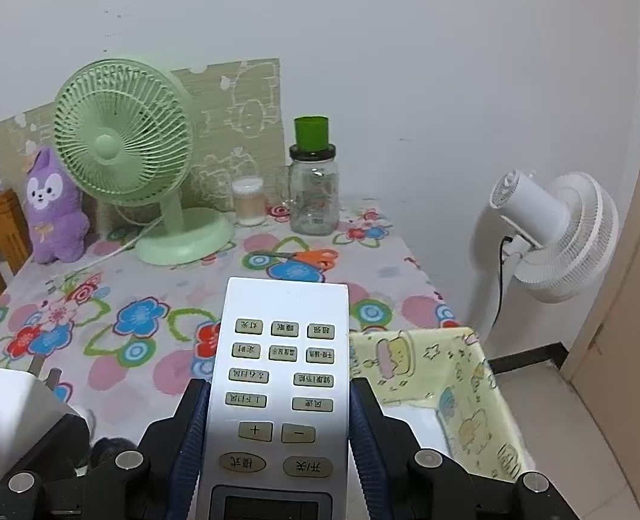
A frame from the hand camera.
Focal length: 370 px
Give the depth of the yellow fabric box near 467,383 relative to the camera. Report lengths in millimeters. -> The yellow fabric box near 467,383 sits 259 mm from the camera.
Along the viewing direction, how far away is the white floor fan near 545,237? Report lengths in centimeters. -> From the viewpoint of this photo, the white floor fan near 545,237 is 64.0 cm away.
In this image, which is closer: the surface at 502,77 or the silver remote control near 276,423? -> Comparing the surface at 502,77 and the silver remote control near 276,423, the smaller distance from the camera belongs to the silver remote control near 276,423.
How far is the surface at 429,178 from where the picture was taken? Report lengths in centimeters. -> In this image, the depth of the surface at 429,178 is roughly 74.6 cm.
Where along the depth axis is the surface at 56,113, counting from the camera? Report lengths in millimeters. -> The z-distance from the camera to the surface at 56,113 is 373 mm.
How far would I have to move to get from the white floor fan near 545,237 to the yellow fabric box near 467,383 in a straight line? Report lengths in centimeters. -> The yellow fabric box near 467,383 lies at a distance from the white floor fan near 545,237 of about 52.7 cm.
